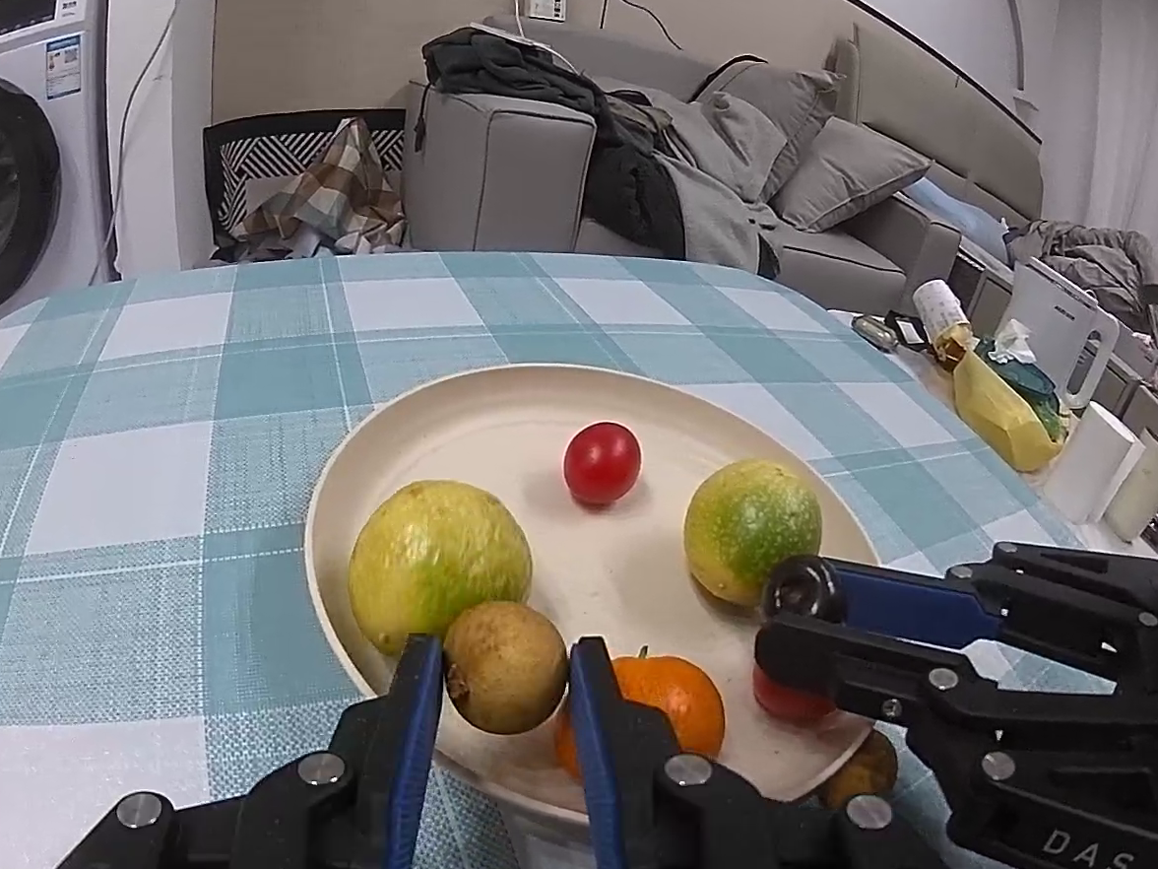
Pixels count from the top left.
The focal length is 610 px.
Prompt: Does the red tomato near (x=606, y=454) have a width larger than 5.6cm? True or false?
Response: False

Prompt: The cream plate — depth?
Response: 20.2cm

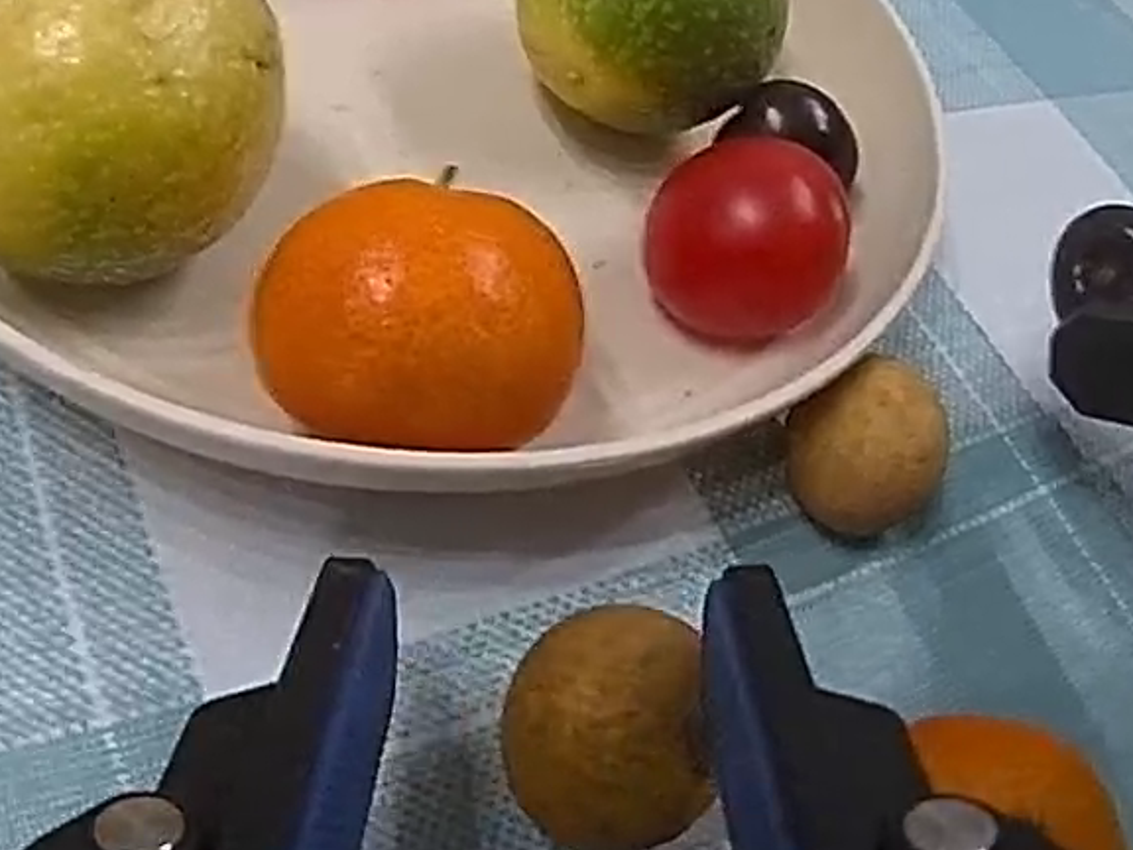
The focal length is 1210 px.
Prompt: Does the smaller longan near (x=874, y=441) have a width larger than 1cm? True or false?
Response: True

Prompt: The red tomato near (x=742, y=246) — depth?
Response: 17.1cm

